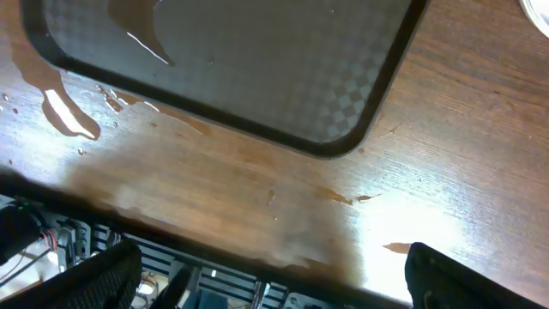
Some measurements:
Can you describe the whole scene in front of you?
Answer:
I'm looking down at a brown wooden surface with a dark tray on it, and there are puddles and drops of liquid on the wood and some liquid on the tray. Bright light reflects off the surface, and part of a white object shows at the top right corner. Dark gripper parts and some wiring are visible along the bottom edge.
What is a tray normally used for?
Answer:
Carrying or holding items
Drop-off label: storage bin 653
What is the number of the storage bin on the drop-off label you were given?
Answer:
Bin 653
Tell me how much farther the gripper must advance to line up with the small puddle at (63, 112).
Answer:
about 28.8 centimeters
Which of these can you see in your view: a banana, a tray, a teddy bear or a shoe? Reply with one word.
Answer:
Tray
Is the small puddle at (63, 112) to your left, gripper-wise? Yes or no?
Answer:
yes
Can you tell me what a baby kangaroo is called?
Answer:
A joey
